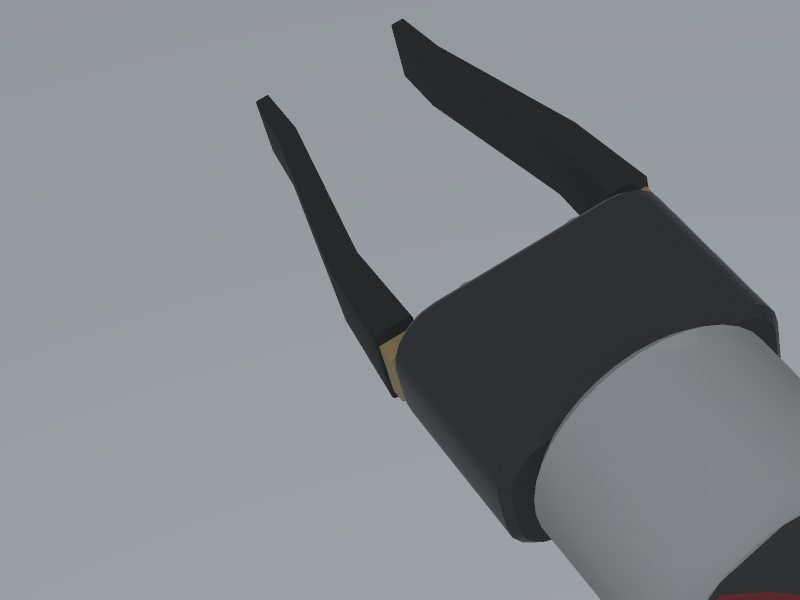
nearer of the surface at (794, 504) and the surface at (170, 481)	The surface at (794, 504).
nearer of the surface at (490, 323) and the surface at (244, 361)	The surface at (490, 323).
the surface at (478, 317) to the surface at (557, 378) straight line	3.0 cm.
